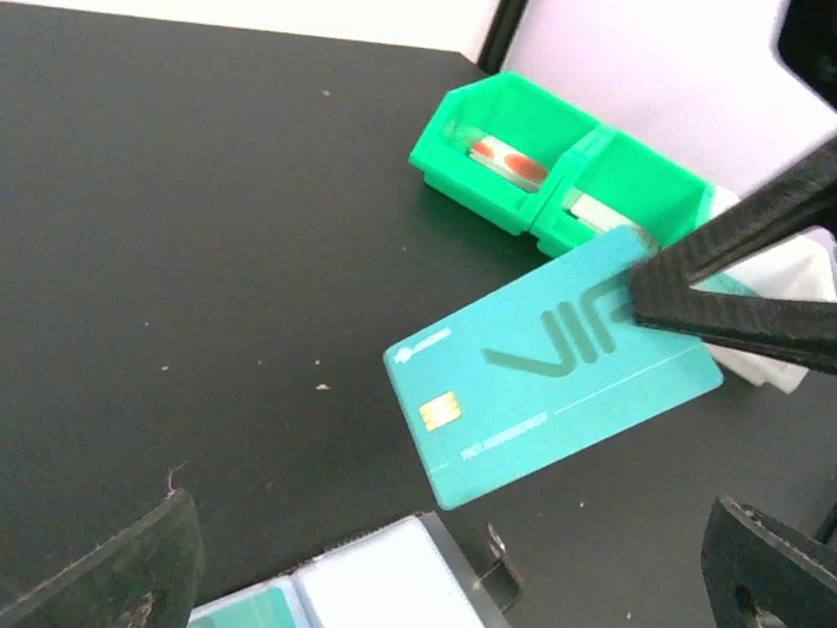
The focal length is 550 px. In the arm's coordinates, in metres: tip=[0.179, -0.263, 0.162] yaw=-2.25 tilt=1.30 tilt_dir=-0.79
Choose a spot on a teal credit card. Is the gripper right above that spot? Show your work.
Teal credit card: pixel (543, 367)
Spot straight below the gripper: below the picture
Gap right in the picture ≈ 0.032 m
Gap up in the picture ≈ 0.063 m
Picture right, in the arm's axes = (cos(yaw), sin(yaw)) = (cos(-2.25), sin(-2.25)) = (-0.628, -0.778)
Picture up, in the arm's axes = (-sin(yaw), cos(yaw)) = (0.778, -0.628)
Move = gap right · picture right + gap up · picture up = 0.032 · (-0.628, -0.778) + 0.063 · (0.778, -0.628) = (0.029, -0.064) m
New position = tip + move = (0.179, -0.263) + (0.029, -0.064) = (0.208, -0.327) m
Length of the move = √(0.029² + (-0.064)²) = 0.070 m
Lined up (within 0.02 m)? 0.070 ≥ 0.02, so no
